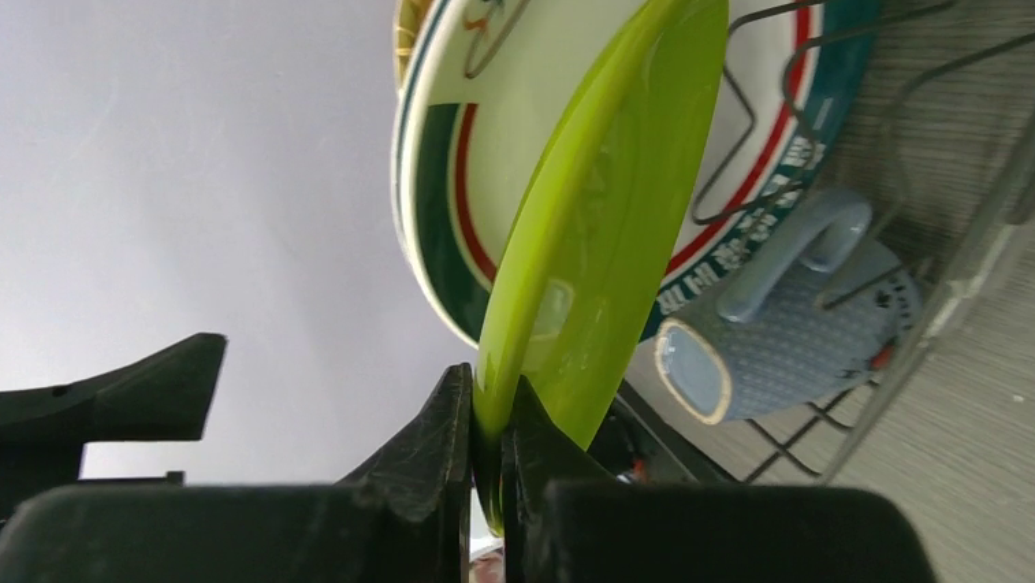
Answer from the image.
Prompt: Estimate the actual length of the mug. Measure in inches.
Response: 4.0 in, roughly.

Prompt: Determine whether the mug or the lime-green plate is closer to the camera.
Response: The lime-green plate is closest.

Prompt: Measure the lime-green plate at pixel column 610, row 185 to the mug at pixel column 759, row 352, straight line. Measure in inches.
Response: I'd say 4.6 in.

